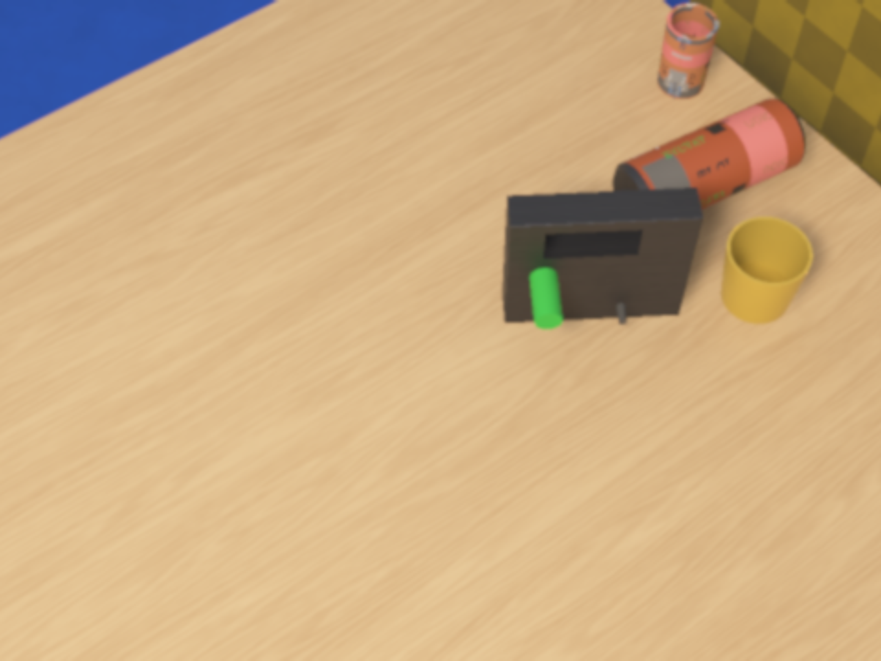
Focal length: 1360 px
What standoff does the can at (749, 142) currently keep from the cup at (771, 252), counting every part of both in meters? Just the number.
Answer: 0.042
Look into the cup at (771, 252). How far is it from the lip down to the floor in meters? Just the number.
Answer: 0.044
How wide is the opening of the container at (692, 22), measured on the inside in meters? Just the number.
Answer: 0.032
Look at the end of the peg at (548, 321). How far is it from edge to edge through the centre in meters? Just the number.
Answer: 0.018
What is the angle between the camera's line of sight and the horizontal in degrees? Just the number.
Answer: 57
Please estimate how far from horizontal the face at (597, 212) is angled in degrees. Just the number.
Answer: 1
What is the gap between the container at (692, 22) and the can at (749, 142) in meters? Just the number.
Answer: 0.050
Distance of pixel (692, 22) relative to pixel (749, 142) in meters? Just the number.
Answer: 0.123
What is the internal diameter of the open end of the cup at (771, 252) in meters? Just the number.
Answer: 0.052
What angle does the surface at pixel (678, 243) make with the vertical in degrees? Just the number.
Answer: 0
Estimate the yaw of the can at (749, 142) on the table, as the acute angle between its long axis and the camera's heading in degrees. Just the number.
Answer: 62
